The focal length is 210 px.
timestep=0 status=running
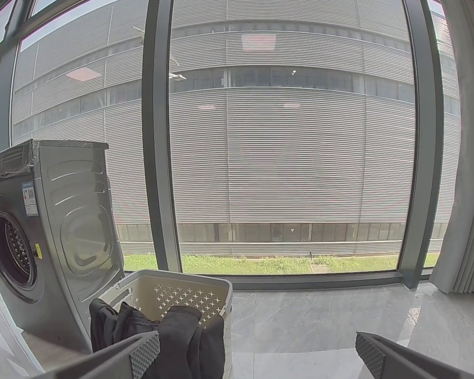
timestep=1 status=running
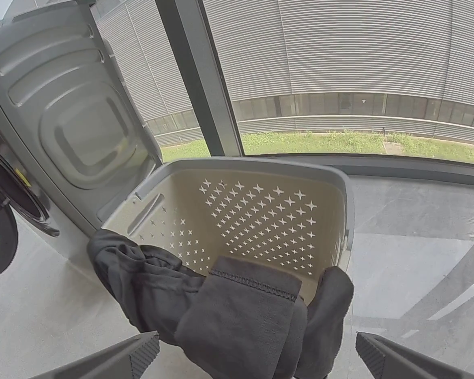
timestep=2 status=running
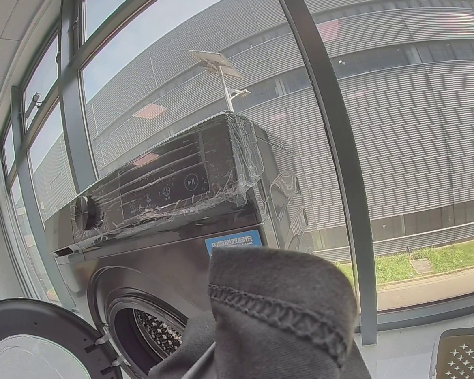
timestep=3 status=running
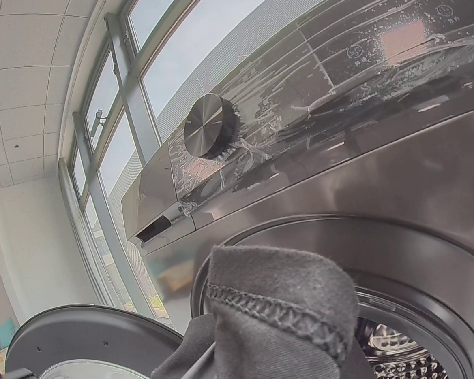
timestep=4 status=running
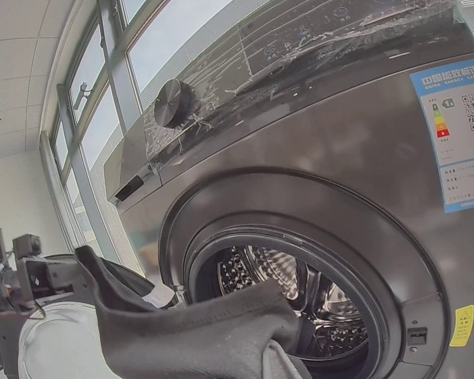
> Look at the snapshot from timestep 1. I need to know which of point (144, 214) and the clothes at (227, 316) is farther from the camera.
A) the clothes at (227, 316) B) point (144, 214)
B) point (144, 214)
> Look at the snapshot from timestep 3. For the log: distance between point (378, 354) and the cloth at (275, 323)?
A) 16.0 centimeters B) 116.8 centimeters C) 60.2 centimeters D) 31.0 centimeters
C) 60.2 centimeters
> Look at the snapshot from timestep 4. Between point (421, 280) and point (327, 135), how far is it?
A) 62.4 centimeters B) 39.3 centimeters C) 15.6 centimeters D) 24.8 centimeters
C) 15.6 centimeters
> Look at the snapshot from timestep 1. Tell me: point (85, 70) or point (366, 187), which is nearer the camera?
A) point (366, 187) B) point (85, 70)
B) point (85, 70)
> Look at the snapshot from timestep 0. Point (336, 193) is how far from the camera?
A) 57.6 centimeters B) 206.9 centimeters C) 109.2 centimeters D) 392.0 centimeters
C) 109.2 centimeters
